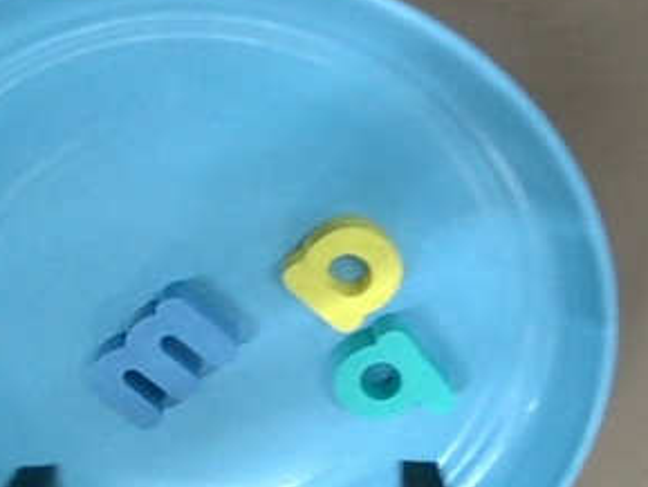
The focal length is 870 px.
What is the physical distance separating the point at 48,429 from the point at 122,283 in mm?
48

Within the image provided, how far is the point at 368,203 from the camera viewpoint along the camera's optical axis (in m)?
0.207

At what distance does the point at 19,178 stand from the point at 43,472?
70mm

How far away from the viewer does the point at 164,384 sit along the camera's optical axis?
0.712ft

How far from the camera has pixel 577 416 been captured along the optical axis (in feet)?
0.723

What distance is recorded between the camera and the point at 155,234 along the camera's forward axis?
0.674 ft

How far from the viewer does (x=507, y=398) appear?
23.1 cm

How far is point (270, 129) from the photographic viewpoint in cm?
19.6

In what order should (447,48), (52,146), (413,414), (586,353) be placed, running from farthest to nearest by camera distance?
(413,414), (586,353), (52,146), (447,48)

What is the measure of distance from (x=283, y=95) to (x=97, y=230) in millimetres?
55

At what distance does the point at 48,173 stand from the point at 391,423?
0.110 metres

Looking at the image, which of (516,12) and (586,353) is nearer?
(516,12)

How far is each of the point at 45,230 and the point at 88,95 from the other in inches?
1.40

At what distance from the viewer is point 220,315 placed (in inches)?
8.53

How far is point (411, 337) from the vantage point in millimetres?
221

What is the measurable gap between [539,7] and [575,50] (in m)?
0.014

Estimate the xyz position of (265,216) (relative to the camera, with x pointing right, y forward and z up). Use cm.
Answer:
(-1.4, 20.6, 0.7)

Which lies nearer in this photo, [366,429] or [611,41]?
[611,41]

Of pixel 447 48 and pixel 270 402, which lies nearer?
pixel 447 48

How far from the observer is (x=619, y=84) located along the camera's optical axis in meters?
0.204

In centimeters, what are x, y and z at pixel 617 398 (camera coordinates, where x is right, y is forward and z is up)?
(8.1, 24.7, -4.2)

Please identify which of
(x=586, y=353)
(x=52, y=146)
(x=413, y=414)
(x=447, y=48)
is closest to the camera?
(x=447, y=48)

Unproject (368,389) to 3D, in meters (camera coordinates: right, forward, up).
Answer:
(0.011, 0.227, -0.037)
